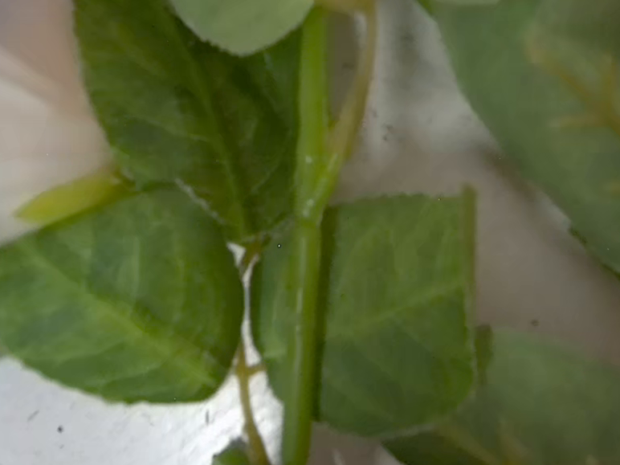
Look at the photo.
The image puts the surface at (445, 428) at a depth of 7.9 cm.
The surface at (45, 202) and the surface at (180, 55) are 2.6 cm apart.
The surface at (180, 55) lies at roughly 7.6 cm from the camera.
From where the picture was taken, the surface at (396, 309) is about 8.0 cm away.
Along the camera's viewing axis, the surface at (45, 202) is 7.4 cm out.
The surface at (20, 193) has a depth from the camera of 7.3 cm.
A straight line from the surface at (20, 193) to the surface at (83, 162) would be 0.9 cm long.
